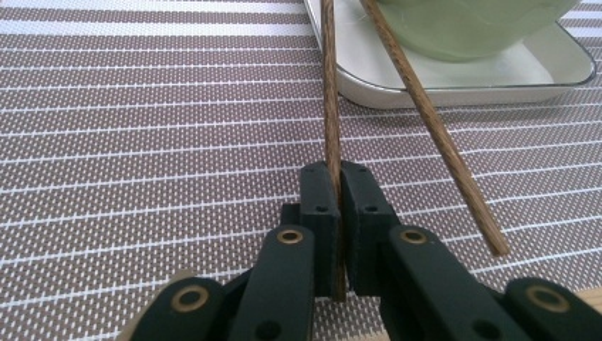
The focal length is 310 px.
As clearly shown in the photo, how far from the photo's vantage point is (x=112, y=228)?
104 mm

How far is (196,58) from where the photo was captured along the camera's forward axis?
0.504 ft

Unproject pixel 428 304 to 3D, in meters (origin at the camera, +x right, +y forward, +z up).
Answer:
(0.022, 0.054, -0.024)

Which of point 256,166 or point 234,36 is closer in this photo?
point 256,166

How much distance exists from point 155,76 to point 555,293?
0.523 ft

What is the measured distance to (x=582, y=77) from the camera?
0.16 meters

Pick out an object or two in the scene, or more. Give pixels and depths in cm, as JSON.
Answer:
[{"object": "striped mat", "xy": [144, 142], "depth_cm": 12.3}, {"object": "plate", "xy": [489, 74], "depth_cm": 17.3}]

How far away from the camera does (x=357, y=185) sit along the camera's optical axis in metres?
0.09

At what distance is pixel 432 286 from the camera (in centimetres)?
5.7

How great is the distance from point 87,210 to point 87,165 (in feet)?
0.06

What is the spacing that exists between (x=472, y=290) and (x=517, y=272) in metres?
0.08

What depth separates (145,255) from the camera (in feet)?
0.33

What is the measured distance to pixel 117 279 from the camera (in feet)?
0.31

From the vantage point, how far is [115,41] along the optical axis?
0.15 metres

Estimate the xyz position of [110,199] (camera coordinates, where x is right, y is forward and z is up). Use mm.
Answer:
(-68, 109, -10)

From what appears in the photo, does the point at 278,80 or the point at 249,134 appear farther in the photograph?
the point at 278,80

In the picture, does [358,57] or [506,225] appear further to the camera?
[358,57]

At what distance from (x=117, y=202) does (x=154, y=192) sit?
0.01 m
